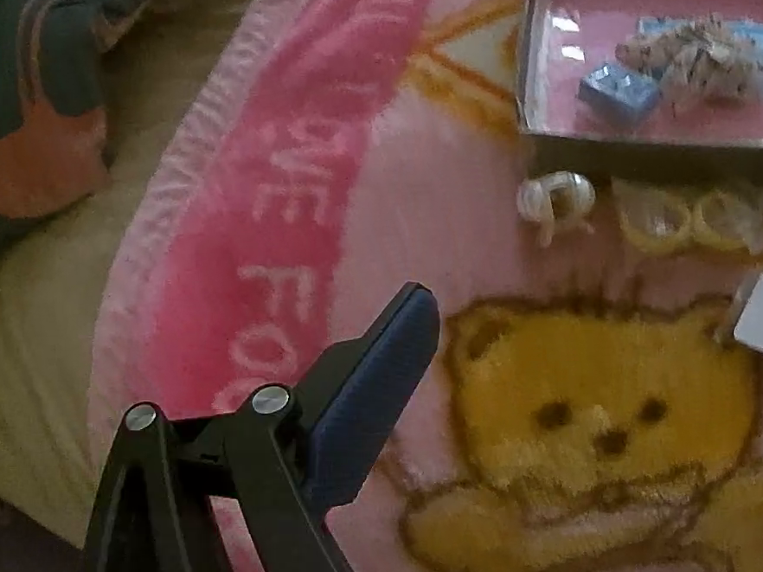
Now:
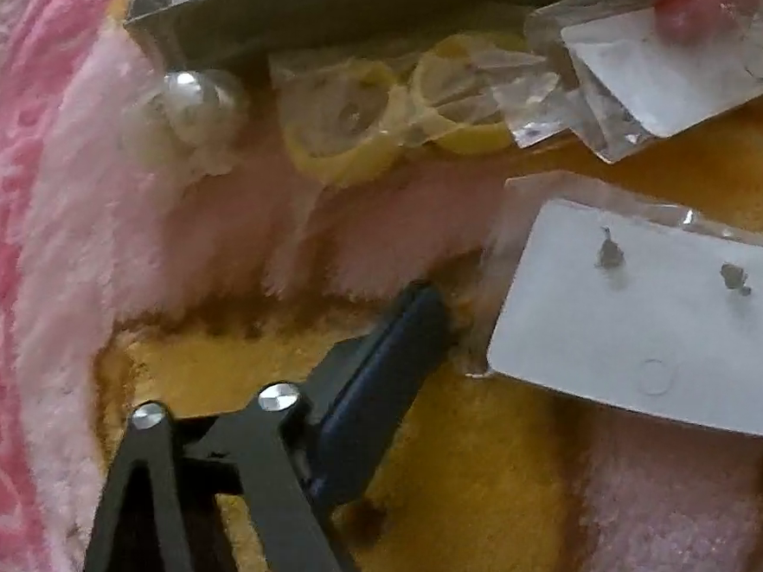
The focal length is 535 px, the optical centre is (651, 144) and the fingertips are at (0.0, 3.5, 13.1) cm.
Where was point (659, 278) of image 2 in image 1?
out of view
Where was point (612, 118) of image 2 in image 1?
out of view
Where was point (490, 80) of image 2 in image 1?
[735, 219]
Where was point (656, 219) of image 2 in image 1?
out of view
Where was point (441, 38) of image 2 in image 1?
[708, 191]
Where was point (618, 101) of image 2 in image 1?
out of view
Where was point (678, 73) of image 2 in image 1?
out of view
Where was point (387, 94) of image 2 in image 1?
[683, 216]
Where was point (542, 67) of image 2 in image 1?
[761, 218]
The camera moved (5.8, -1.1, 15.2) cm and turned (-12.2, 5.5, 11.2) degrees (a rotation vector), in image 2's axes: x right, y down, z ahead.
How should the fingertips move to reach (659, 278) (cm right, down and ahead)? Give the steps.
In image 1: out of view, so can't triangulate
Depth by eye ≈ 10.3 cm
Right of the camera = (x − centre x) × depth ÷ focal length = (659 − 651) × 10.3 ÷ 535 = 0.2 cm
Down from the camera = (y − centre y) × depth ÷ focal length = (278 − 144) × 10.3 ÷ 535 = 2.6 cm
From the fingertips = (right, down, depth) − fingertips = (0.2, 2.6, 10.3) − (0.0, 3.5, 13.1) = (0.2, -0.9, -2.8) cm
Between the fingers? maybe
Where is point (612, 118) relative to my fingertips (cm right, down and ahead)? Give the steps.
In image 1: out of view, so can't triangulate
Depth by eye ≈ 11.6 cm
Right of the camera = (x − centre x) × depth ÷ focal length = (612 − 651) × 11.6 ÷ 535 = -0.8 cm
Down from the camera = (y − centre y) × depth ÷ focal length = (118 − 144) × 11.6 ÷ 535 = -0.6 cm
From the fingertips = (right, down, depth) − fingertips = (-0.8, -0.6, 11.6) − (0.0, 3.5, 13.1) = (-0.8, -4.1, -1.5) cm
Between the fingers? no
